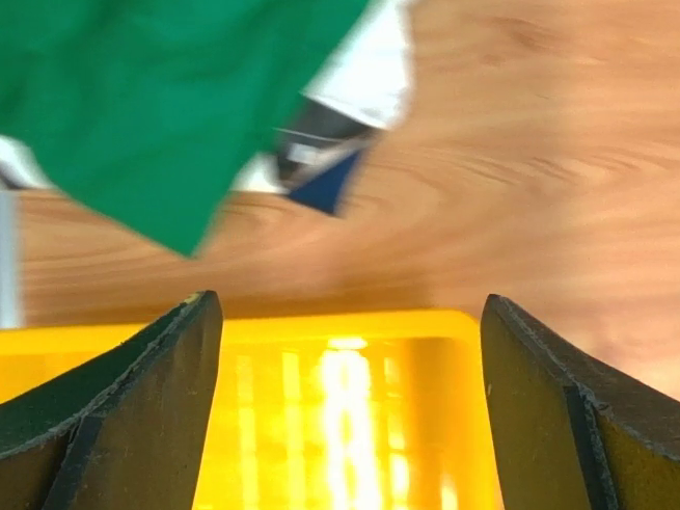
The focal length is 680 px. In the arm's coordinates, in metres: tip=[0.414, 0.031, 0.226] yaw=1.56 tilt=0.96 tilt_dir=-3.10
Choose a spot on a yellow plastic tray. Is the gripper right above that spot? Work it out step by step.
Yellow plastic tray: pixel (351, 333)
Going straight down, the gripper lands at: (381, 301)
Error right in the picture ~ -0.012 m
Error up in the picture ~ -0.014 m
Picture right, in the arm's axes = (cos(yaw), sin(yaw)) = (cos(1.56), sin(1.56)) = (0.011, 1.000)
Picture up, in the arm's axes = (-sin(yaw), cos(yaw)) = (-1.000, 0.011)
Move = error right * picture right + error up * picture up = -0.012 * (0.011, 1.000) + (-0.014) * (-1.000, 0.011) = (0.014, -0.012) m
New position = tip + move = (0.414, 0.031) + (0.014, -0.012) = (0.428, 0.019) m
Distance to move = sqrt(0.014**2 + (-0.012)**2) = 0.018 m
Lined up (within 0.02 m)? 0.018 < 0.02, so yes
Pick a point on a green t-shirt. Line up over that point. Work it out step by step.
Green t-shirt: pixel (117, 6)
Going straight down, the gripper lands at: (381, 301)
Error right in the picture ~ -0.097 m
Error up in the picture ~ 0.111 m
Picture right, in the arm's axes = (cos(yaw), sin(yaw)) = (cos(1.56), sin(1.56)) = (0.011, 1.000)
Picture up, in the arm's axes = (-sin(yaw), cos(yaw)) = (-1.000, 0.011)
Move = error right * picture right + error up * picture up = -0.097 * (0.011, 1.000) + 0.111 * (-1.000, 0.011) = (-0.112, -0.096) m
New position = tip + move = (0.414, 0.031) + (-0.112, -0.096) = (0.302, -0.065) m
Distance to move = sqrt((-0.112)**2 + (-0.096)**2) = 0.148 m
Lined up before the move (within 0.02 m)? 0.148 >= 0.02, so no
